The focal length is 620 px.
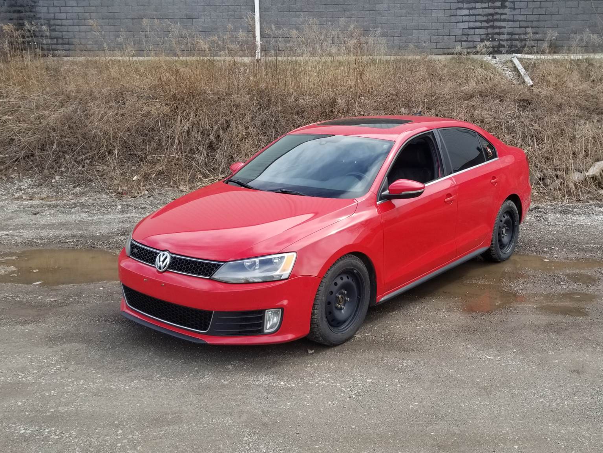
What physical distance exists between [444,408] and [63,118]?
30.5ft

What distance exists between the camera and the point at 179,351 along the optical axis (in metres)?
4.52

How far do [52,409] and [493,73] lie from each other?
1154 cm

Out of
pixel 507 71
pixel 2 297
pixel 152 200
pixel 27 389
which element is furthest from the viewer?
pixel 507 71

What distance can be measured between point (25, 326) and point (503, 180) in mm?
4602

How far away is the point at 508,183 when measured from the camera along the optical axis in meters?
6.33

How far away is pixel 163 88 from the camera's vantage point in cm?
1138

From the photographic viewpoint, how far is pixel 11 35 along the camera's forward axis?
13.2 metres

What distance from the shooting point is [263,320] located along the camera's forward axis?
4.15m

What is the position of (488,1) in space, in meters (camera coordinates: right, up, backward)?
(4.45, 5.34, -14.63)

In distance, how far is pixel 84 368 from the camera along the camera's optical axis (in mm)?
4267

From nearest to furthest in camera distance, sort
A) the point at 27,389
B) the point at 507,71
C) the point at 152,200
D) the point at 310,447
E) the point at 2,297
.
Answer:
1. the point at 310,447
2. the point at 27,389
3. the point at 2,297
4. the point at 152,200
5. the point at 507,71

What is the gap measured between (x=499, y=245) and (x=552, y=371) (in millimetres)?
2477

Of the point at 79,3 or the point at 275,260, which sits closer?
the point at 275,260

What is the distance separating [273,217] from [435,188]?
1597mm

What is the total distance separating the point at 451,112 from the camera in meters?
11.3

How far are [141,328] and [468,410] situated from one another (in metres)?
2.62

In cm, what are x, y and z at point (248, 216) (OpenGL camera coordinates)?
(-39, 8, -457)

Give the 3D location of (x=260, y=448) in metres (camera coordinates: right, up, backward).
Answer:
(-0.22, -1.19, -3.35)

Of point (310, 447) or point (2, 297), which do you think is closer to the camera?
point (310, 447)

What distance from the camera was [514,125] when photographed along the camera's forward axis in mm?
11042

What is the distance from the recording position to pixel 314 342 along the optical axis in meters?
4.62

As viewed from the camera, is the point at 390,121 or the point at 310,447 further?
the point at 390,121
